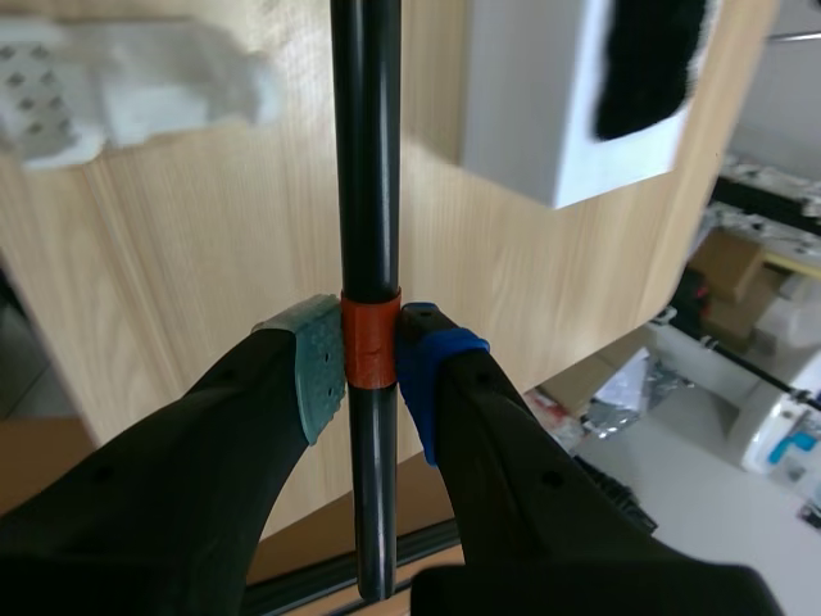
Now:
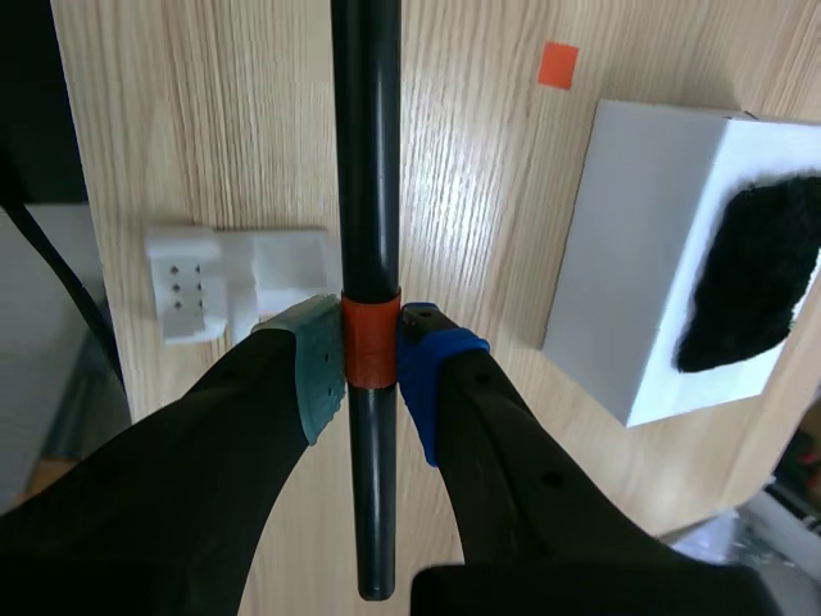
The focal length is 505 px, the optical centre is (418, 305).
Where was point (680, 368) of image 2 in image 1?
[600, 135]
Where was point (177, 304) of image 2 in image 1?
[35, 127]
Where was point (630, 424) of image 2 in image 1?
[559, 205]
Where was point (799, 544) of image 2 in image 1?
[698, 364]
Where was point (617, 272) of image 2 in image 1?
[526, 46]
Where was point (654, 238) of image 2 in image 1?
out of view
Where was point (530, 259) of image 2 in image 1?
[434, 57]
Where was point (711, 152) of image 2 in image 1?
out of view
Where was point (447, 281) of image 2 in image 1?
hidden
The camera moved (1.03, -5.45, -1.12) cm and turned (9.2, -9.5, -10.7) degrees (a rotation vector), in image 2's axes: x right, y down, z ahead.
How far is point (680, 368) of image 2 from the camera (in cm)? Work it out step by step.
Same point in image 1: (600, 135)
Lens distortion: small
With the camera's turn undone = (600, 135) rotated by (-9.2, 9.5, 10.7) degrees = (716, 257)
Parallax in y = 257 - 368 = -111 px
Pixels from centre = 257 - 305 = -48 px
Depth = (focal length * move down - pixels from centre * move ahead) / parallax = (505 * (-5.45) - (-48) * (-1.12)) / (-111) = (-2752.25 - 53.76) / (-111) = -2806.01 / (-111) = 25.3 cm
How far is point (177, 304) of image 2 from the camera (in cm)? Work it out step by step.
Same point in image 1: (35, 127)
Lens distortion: too large to triangulate
Estimated depth: about 21.6 cm
